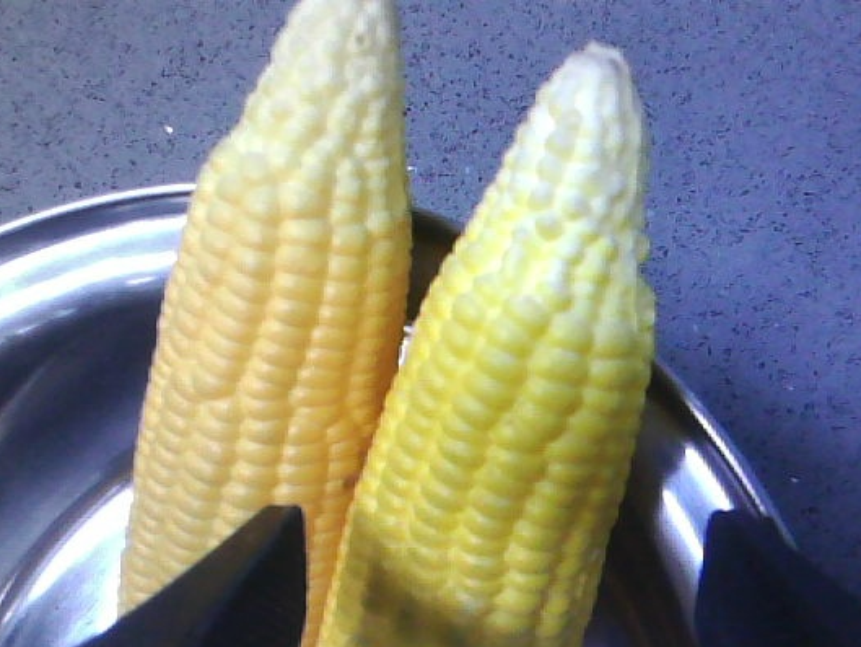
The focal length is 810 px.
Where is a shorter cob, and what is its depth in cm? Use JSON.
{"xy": [493, 484], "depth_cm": 12.6}
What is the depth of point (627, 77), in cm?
11.5
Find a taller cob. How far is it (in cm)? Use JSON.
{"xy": [284, 308], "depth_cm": 13.7}
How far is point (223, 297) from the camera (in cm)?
13.4
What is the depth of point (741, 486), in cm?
14.8
